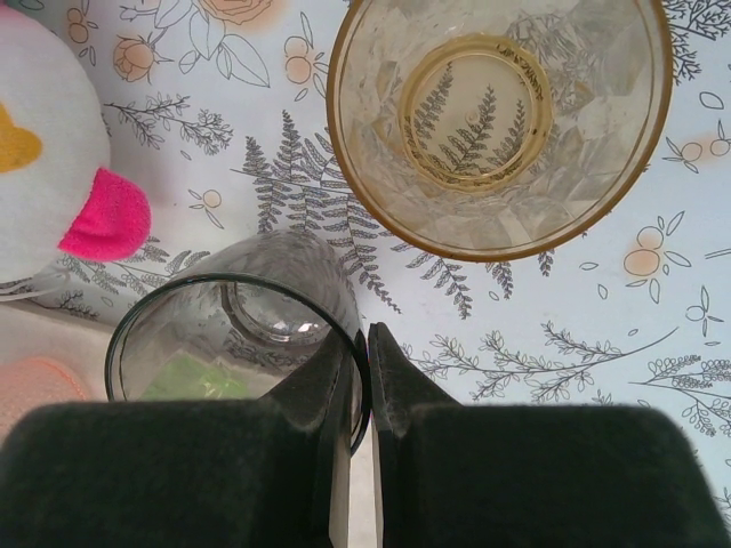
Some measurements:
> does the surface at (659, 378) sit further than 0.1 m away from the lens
yes
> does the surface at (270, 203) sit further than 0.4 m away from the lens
no
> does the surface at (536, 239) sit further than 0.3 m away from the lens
no
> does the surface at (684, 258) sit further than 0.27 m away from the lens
no
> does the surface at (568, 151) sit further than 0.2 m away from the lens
no
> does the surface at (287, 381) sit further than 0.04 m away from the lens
yes
